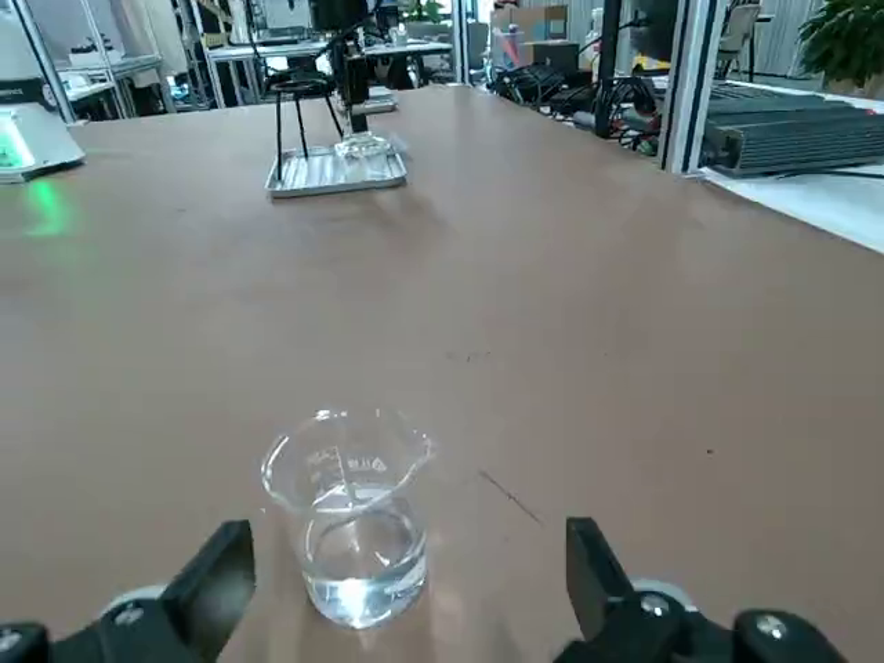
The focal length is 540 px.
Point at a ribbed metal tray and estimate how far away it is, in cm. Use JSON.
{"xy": [326, 171], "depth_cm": 80.7}
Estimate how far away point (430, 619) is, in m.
0.215
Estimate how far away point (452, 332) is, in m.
0.407
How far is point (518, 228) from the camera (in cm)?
58.3
